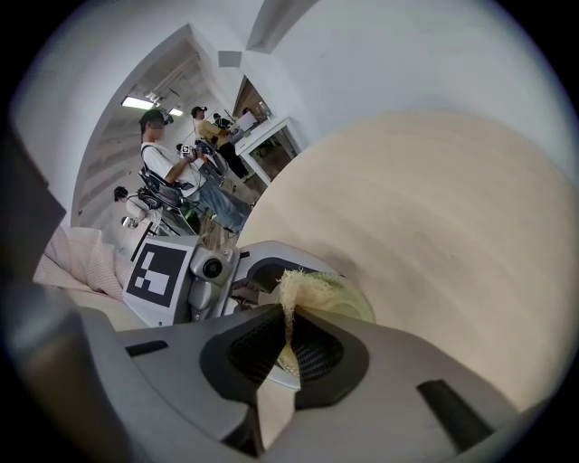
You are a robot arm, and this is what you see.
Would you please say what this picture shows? A grey gripper with black fingertips is holding a pale yellow, fibrous-looking item over a light tabletop, with people in the background.
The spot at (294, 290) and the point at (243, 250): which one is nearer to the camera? the spot at (294, 290)
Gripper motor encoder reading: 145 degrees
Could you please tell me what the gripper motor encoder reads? The gripper motor encoder reads 145 degrees.
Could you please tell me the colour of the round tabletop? The tabletop is a light beige, wood-like colour.
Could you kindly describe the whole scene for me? This is a wide-angle view from a gripper working at a light-coloured table in a room with white walls. The gripper's jaws hold something pale yellow, and another device with a black-and-white square marker is next to it. In the background, several people can be seen near a white table under ceiling lights.
